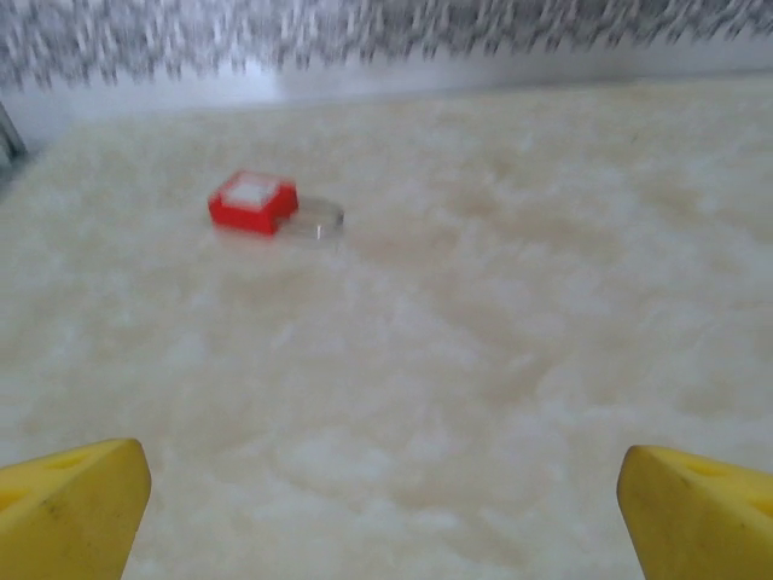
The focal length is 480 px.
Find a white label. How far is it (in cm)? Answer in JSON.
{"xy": [254, 192], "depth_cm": 31.0}
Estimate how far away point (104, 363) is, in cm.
23.4
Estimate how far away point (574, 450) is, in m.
0.190
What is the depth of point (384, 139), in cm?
40.3
